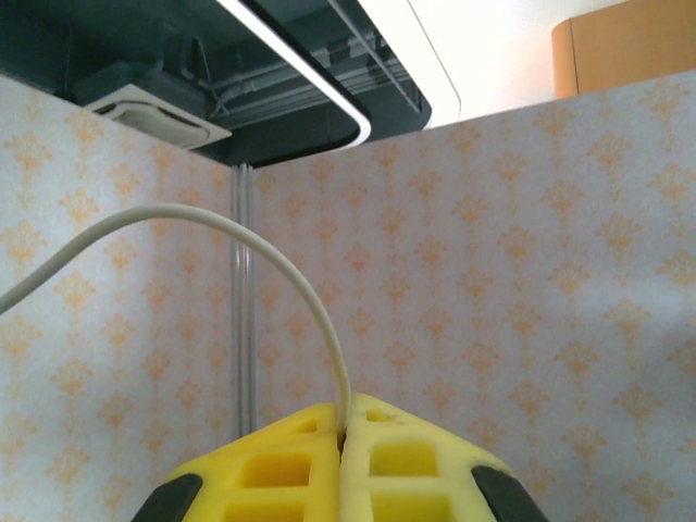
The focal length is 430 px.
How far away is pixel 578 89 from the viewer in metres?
2.08

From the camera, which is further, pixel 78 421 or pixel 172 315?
pixel 172 315

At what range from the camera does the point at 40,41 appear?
298.3 centimetres

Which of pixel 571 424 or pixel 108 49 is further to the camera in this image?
pixel 108 49

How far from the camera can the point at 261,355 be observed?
2.957 feet

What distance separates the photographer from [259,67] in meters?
3.04

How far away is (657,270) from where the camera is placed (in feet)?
2.00

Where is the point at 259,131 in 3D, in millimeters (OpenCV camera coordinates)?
(-740, -1163, 3790)

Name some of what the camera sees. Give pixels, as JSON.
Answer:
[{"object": "white cable", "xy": [175, 212]}]

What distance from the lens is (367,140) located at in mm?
3469

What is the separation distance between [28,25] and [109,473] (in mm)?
3504

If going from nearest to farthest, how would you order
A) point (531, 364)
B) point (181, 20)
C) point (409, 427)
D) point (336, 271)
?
point (409, 427), point (531, 364), point (336, 271), point (181, 20)

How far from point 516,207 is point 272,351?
0.55 metres

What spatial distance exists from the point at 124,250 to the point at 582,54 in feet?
7.54

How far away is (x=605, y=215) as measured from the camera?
2.104ft

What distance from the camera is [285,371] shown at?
0.87 metres

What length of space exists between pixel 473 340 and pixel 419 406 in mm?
151

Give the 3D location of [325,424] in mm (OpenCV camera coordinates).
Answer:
(-3, 30, 78)
